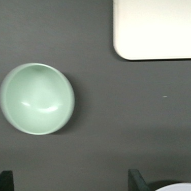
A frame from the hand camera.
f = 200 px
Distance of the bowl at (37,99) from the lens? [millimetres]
about 410 millimetres
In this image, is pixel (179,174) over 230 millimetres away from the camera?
yes
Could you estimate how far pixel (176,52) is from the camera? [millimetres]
about 409 millimetres
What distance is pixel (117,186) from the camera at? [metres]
about 0.435 metres
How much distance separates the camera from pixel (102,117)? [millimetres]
about 422 millimetres
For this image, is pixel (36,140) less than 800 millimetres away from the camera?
yes
